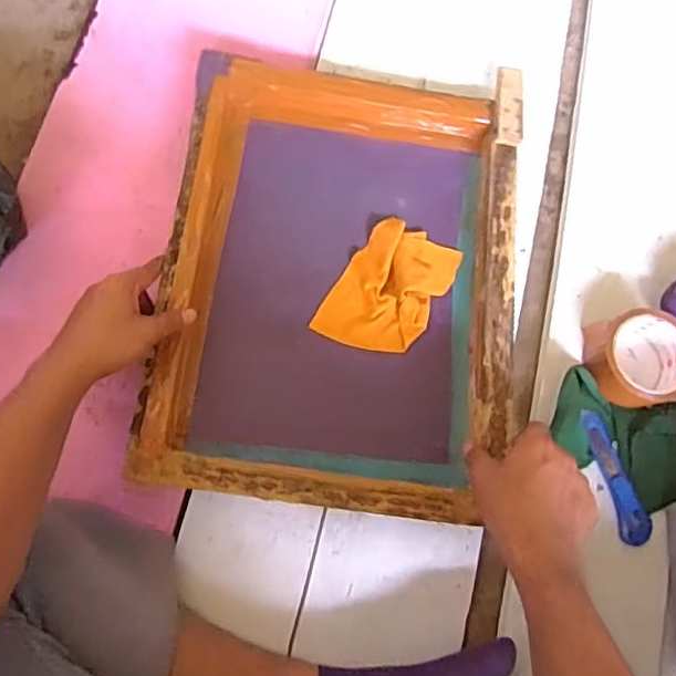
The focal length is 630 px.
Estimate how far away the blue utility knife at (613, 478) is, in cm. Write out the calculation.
Opposite edges: (594, 412), (640, 546)
True span across the line of sight ≈ 14.4 cm
Span in the image = √((640 - 594)² + (546 - 412)²) = 142 px
Distance = focal length · true span / span in the image = 630 · 14.4 / 142 = 63.9 cm
